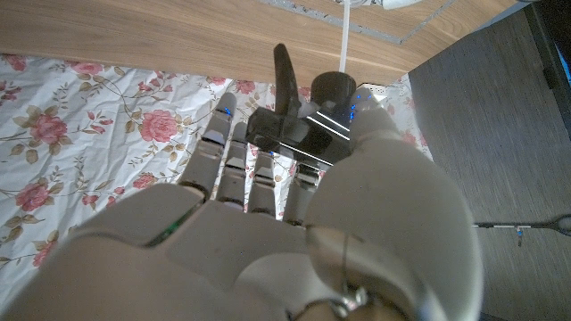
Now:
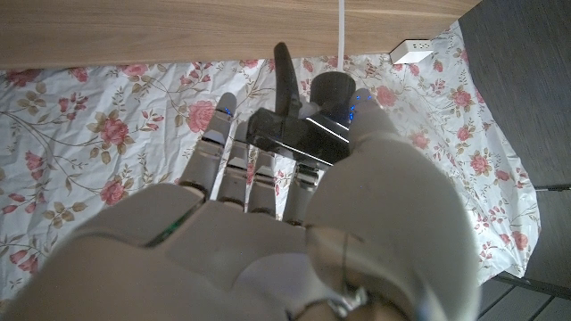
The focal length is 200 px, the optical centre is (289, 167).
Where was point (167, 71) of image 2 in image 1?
[125, 75]
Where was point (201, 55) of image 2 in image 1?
[165, 65]
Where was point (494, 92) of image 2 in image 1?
[439, 137]
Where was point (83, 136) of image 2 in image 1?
[6, 130]
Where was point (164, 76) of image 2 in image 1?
[121, 79]
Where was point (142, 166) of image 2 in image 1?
[77, 170]
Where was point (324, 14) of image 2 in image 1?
[290, 50]
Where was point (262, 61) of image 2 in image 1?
[230, 80]
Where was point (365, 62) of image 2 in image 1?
hidden
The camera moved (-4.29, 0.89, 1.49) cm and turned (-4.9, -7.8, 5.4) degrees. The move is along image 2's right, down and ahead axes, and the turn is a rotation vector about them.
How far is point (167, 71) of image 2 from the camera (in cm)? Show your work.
In image 1: (125, 75)
Lens distortion: small, but non-square pixels can throw off triangulation
Depth by eye ≈ 51.0 cm
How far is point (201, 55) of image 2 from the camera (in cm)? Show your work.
In image 1: (165, 65)
Lens distortion: small, but non-square pixels can throw off triangulation
Depth by eye ≈ 51.4 cm
